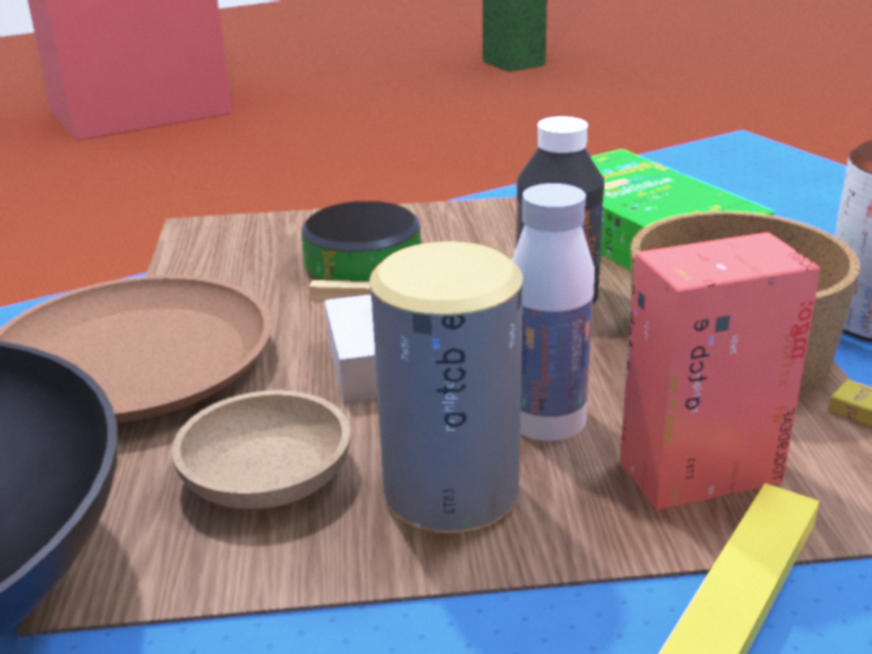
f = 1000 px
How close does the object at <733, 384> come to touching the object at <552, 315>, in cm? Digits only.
3.2

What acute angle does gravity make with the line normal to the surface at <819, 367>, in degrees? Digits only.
84

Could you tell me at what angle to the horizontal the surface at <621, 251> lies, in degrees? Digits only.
90

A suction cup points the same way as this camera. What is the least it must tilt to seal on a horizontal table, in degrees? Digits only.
61

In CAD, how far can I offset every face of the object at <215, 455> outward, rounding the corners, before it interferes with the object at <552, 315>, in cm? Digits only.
8.8

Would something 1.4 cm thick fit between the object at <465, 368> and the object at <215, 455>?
yes

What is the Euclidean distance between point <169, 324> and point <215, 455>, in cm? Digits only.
15.5

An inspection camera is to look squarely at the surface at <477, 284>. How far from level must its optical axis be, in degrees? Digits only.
90

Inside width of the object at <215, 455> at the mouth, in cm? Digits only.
8.0

